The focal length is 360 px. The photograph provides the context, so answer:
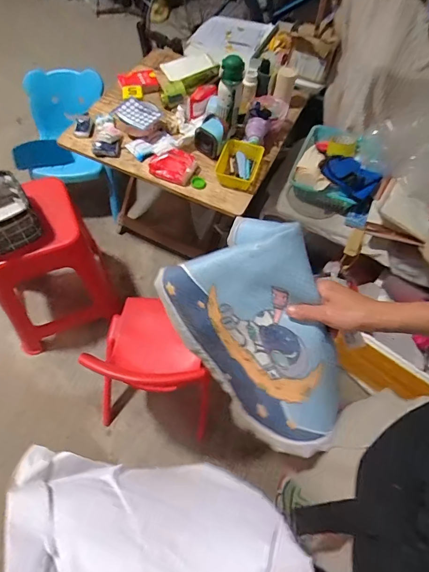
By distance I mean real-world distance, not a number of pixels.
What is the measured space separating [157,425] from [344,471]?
804 mm

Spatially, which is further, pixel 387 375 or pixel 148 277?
pixel 148 277

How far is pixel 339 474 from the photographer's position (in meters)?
0.52

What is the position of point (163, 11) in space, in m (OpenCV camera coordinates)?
(-0.339, -1.797, 2.235)

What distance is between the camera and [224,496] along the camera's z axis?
509mm

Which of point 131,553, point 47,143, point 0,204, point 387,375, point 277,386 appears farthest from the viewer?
point 47,143

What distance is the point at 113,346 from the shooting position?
1.05 m

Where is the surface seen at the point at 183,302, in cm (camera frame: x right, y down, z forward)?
(-5.8, 2.7, 65.5)

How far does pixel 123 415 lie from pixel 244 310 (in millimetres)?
810

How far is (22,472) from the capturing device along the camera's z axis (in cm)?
45.3

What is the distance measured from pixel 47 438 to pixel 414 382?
1.16m

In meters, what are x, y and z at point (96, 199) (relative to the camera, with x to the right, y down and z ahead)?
(-0.554, -0.408, 1.629)

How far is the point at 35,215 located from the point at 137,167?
321 mm

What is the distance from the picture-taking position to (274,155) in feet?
3.73

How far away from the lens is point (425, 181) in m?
1.06

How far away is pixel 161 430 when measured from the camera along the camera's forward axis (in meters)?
1.19

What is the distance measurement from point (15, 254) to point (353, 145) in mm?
1067

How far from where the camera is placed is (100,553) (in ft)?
1.26

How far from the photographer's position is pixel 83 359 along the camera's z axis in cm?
78.9

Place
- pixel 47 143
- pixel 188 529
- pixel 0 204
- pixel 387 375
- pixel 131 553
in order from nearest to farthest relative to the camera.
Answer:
pixel 131 553 → pixel 188 529 → pixel 0 204 → pixel 387 375 → pixel 47 143

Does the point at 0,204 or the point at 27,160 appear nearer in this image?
the point at 0,204

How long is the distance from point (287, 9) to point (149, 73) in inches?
40.02
